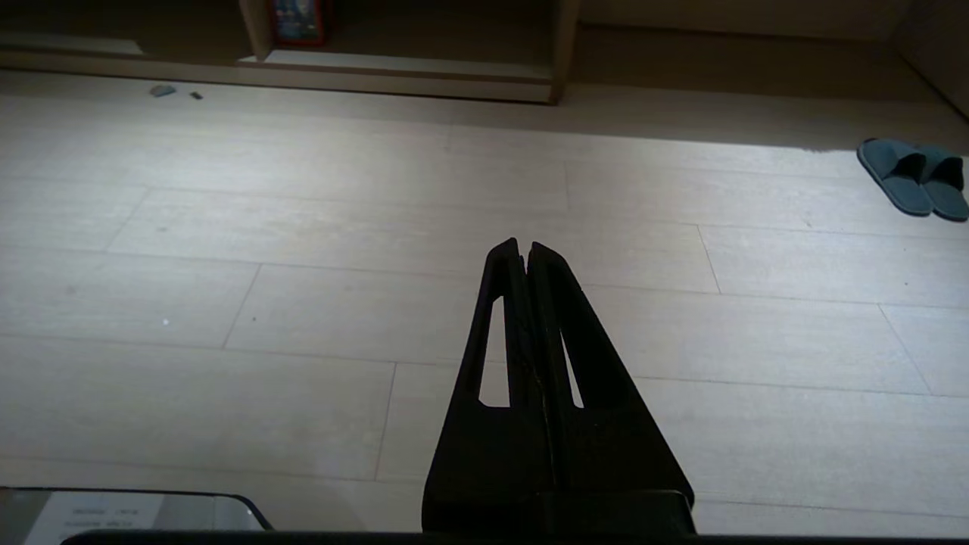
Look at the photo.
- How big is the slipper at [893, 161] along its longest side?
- about 0.223 metres
